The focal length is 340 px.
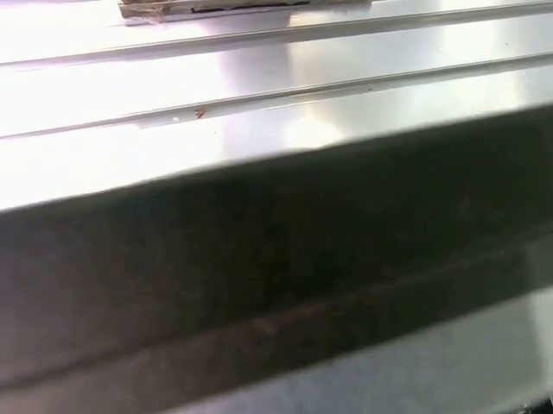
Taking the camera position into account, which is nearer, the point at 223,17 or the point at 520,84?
the point at 223,17

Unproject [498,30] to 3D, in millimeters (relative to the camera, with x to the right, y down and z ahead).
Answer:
(166, -135, 251)

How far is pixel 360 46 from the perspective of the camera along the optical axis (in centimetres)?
22.9

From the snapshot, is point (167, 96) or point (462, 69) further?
point (462, 69)

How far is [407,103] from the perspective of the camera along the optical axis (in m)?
0.235

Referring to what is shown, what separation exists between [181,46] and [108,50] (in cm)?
4.1

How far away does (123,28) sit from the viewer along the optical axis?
0.651 ft

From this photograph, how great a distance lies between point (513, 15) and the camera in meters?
0.254

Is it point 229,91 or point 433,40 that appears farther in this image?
point 433,40

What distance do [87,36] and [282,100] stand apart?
11.9 centimetres

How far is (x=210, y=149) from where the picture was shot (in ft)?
0.681

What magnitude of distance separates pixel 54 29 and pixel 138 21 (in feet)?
0.151

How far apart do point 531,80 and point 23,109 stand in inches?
13.44

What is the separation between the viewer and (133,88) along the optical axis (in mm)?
199

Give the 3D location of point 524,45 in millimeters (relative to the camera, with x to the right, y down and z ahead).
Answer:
(188, -126, 255)

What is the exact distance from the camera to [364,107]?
0.229m

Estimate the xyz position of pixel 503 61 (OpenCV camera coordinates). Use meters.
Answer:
(0.170, -0.112, 0.252)

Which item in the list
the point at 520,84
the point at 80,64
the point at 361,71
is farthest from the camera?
the point at 520,84

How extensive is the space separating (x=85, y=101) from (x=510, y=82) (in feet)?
0.954

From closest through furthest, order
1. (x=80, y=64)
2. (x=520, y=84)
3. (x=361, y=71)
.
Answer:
(x=80, y=64) < (x=361, y=71) < (x=520, y=84)

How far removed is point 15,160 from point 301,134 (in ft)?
0.538

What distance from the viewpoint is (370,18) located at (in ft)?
0.755

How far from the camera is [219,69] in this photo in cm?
21.0
